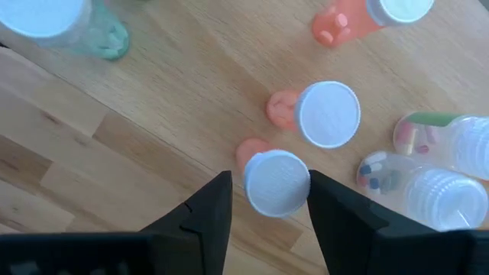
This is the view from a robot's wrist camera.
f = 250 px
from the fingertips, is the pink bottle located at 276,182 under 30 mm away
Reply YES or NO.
YES
